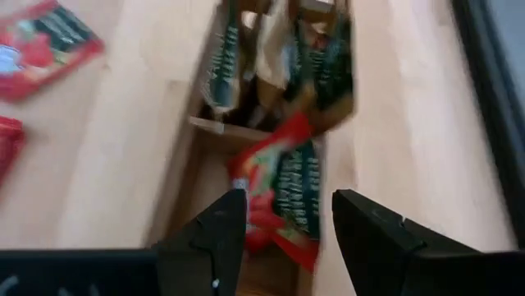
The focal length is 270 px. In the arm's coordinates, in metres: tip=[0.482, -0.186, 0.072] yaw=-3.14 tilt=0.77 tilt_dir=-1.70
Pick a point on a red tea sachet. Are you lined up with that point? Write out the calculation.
Red tea sachet: pixel (47, 41)
Spot straight below the gripper: (284, 199)
Error right in the image ~ -0.163 m
Error up in the image ~ 0.120 m
Image right, in the arm's axes = (cos(yaw), sin(yaw)) = (cos(-3.14), sin(-3.14)) = (-1.000, -0.002)
Image up, in the arm's axes = (-sin(yaw), cos(yaw)) = (0.002, -1.000)
Move = error right * image right + error up * image up = -0.163 * (-1.000, -0.002) + 0.120 * (0.002, -1.000) = (0.163, -0.120) m
New position = tip + move = (0.482, -0.186) + (0.163, -0.120) = (0.645, -0.306) m
Distance to move = sqrt(0.163**2 + (-0.120)**2) = 0.202 m
Lined up (within 0.02 m)? 0.202 >= 0.02, so no
